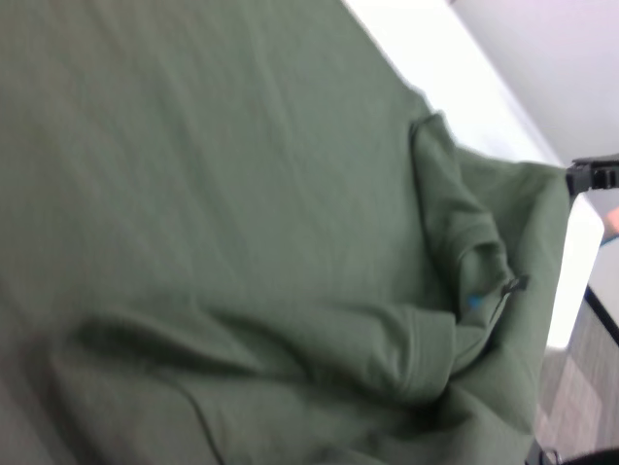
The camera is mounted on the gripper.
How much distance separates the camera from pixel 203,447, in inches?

8.9 inches

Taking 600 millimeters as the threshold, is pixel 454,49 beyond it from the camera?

Yes

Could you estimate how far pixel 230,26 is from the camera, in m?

0.410 meters

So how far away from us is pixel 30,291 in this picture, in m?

0.212 meters

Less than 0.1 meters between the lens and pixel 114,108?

No

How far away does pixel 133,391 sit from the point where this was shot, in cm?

22.0 centimeters

